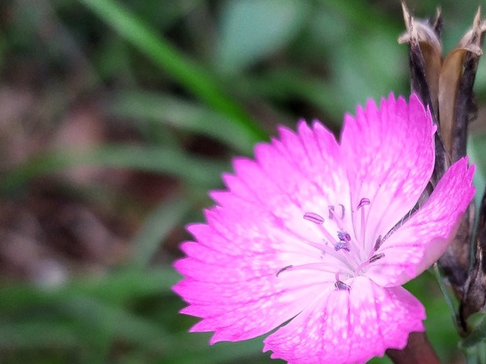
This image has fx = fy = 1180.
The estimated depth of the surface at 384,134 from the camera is 0.11 m.
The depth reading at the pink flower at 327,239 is 0.11 m.
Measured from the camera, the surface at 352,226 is 0.12 m away.
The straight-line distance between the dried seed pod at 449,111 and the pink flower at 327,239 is 0.02 m.
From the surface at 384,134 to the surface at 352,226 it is 0.01 m.
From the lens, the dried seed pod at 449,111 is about 0.10 m away.
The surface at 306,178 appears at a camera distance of 0.12 m.
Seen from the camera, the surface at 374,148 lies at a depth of 0.11 m.
